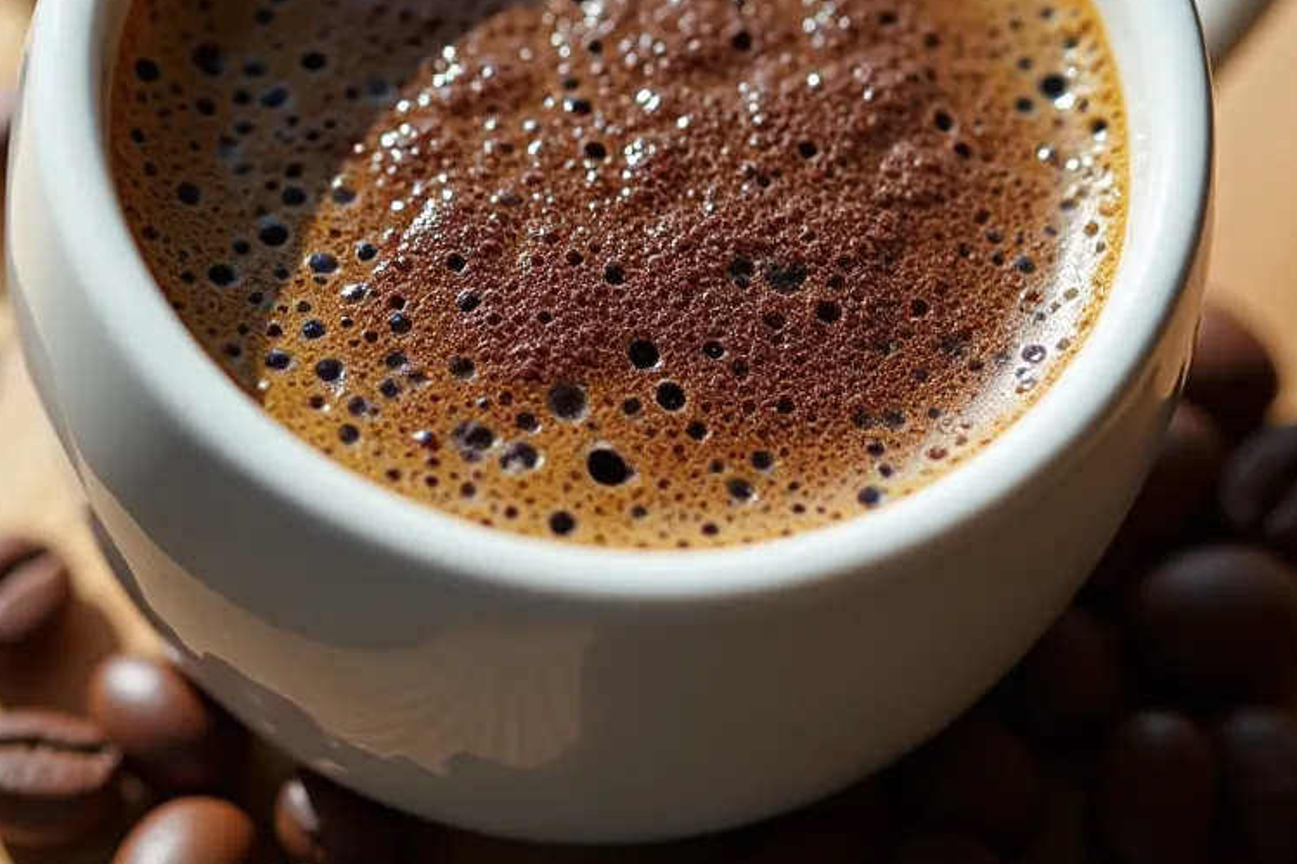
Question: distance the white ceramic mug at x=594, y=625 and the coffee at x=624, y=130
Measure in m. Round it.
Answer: I get 0.04 meters.

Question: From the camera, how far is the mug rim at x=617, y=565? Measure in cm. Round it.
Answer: Estimated at 30 centimeters.

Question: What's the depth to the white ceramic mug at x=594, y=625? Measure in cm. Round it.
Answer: 30 centimeters or so.

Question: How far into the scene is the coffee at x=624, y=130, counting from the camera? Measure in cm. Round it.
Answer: That's 33 centimeters.

